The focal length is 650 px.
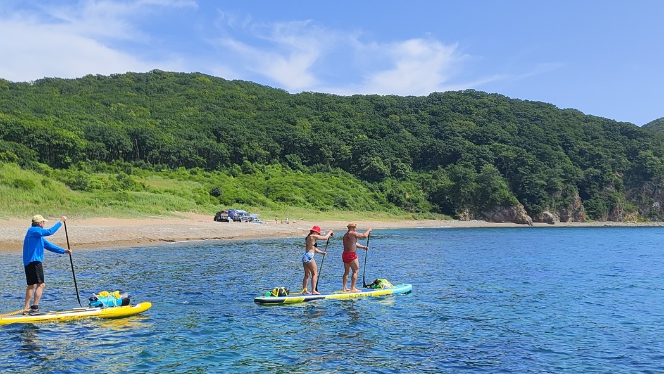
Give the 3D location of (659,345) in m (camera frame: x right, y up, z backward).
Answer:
(7.27, -3.56, -14.91)

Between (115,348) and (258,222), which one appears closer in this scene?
(115,348)

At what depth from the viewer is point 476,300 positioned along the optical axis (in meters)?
21.8

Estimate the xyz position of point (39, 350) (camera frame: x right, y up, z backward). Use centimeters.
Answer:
(-604, -337, -1278)

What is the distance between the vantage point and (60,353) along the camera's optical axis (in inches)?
495

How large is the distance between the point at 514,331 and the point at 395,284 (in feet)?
32.9

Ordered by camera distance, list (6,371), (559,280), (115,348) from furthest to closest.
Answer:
(559,280) → (115,348) → (6,371)

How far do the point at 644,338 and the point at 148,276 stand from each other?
60.7ft

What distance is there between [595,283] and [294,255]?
57.6ft

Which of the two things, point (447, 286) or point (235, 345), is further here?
point (447, 286)

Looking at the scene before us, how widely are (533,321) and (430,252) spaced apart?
2711 centimetres

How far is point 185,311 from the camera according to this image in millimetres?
18038

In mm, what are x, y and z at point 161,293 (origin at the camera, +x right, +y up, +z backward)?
(-5813, -3633, -21407)

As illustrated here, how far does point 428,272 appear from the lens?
3142cm

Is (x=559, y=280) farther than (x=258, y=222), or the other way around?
(x=258, y=222)

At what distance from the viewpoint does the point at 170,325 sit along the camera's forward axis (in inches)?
627

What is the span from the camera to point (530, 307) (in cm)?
2048

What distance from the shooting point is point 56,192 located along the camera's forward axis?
5925 cm

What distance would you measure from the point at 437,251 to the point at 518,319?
28.3 meters

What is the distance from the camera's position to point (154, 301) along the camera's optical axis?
1973 centimetres

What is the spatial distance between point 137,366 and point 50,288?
12232 millimetres

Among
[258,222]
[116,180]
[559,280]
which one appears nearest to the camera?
[559,280]

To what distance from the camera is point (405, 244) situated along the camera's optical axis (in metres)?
54.1
